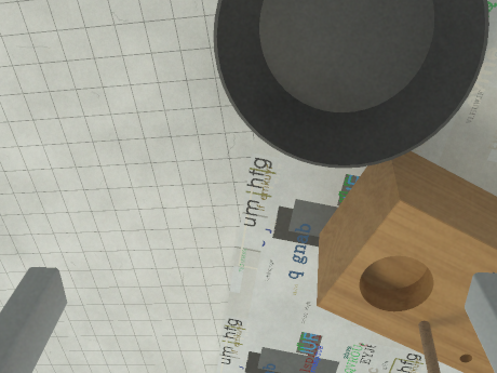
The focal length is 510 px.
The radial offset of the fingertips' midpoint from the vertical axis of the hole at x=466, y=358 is 20.5 centimeters.
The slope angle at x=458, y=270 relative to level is 0°.
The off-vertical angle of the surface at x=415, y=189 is 0°.
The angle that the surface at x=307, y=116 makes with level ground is 63°.
